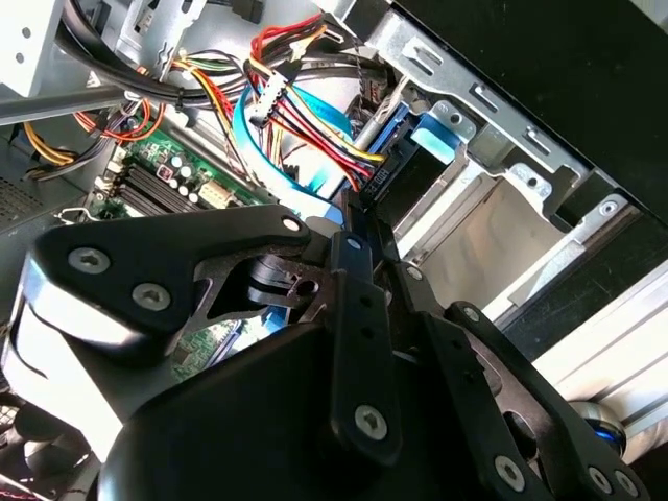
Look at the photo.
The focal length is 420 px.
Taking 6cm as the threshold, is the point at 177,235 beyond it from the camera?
yes
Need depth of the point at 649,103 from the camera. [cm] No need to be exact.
12cm
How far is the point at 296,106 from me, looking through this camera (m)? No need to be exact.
0.15m
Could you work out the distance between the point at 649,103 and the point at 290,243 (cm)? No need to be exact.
11cm
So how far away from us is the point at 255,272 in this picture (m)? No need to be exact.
0.11m
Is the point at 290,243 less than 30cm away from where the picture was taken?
yes
